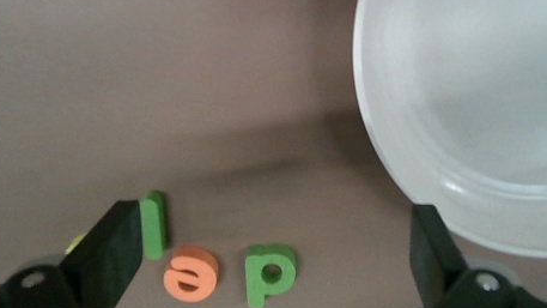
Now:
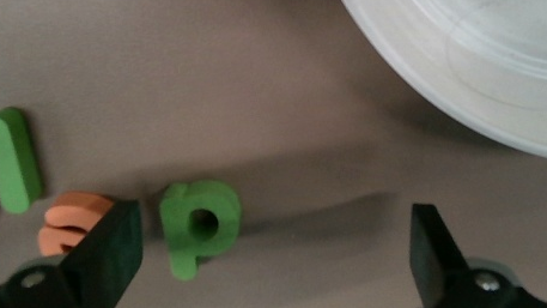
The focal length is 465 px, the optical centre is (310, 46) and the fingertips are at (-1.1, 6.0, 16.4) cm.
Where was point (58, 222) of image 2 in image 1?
[178, 267]
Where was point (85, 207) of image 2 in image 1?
[196, 258]
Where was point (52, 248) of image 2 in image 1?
[172, 284]
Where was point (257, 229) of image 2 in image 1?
[306, 277]
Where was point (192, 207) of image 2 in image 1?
[265, 263]
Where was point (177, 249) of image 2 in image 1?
[253, 290]
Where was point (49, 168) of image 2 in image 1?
[173, 229]
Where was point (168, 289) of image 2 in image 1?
out of view
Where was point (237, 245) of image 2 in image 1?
[293, 287]
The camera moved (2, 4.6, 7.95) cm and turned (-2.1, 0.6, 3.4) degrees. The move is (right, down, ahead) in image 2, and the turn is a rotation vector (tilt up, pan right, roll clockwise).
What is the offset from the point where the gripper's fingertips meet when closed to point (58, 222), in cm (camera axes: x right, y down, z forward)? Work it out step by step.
In image 1: (178, 267)
Lens distortion: small
Without the rotation = (178, 267) rotated by (2.1, -0.6, -3.4) degrees = (188, 254)
Disparity in x = 188 − 58 = 130 px
Pixels from centre = 188 − 310 = -122 px
Depth = (focal length × move right − pixels from centre × move ahead) ÷ disparity = (465 × 2 − (-122) × 7.95) ÷ 130 = (930 − (-969.9)) ÷ 130 = 1899.9 ÷ 130 = 14.6 cm
Right of the camera = (x − centre x) × depth ÷ focal length = (58 − 310) × 14.6 ÷ 465 = -7.9 cm
Down from the camera = (y − centre y) × depth ÷ focal length = (222 − 46) × 14.6 ÷ 465 = 5.5 cm
From the fingertips = (right, down, depth) − fingertips = (-7.9, 5.5, 14.6) − (-1.1, 6.0, 16.4) = (-6.8, -0.5, -1.8) cm
Between the fingers? no
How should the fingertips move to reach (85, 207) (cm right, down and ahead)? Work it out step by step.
In image 1: (196, 258)
Lens distortion: small
Without the rotation = (196, 258) rotated by (2.1, -0.6, -3.4) degrees = (205, 245)
Disparity in x = 205 − 85 = 120 px
Pixels from centre = 205 − 310 = -105 px
Depth = (focal length × move right − pixels from centre × move ahead) ÷ disparity = (465 × 2 − (-105) × 7.95) ÷ 120 = (930 − (-834.75)) ÷ 120 = 1764.75 ÷ 120 = 14.7 cm
Right of the camera = (x − centre x) × depth ÷ focal length = (85 − 310) × 14.7 ÷ 465 = -7.1 cm
Down from the camera = (y − centre y) × depth ÷ focal length = (207 − 46) × 14.7 ÷ 465 = 5.1 cm
From the fingertips = (right, down, depth) − fingertips = (-7.1, 5.1, 14.7) − (-1.1, 6.0, 16.4) = (-6.0, -0.9, -1.7) cm
Between the fingers? no
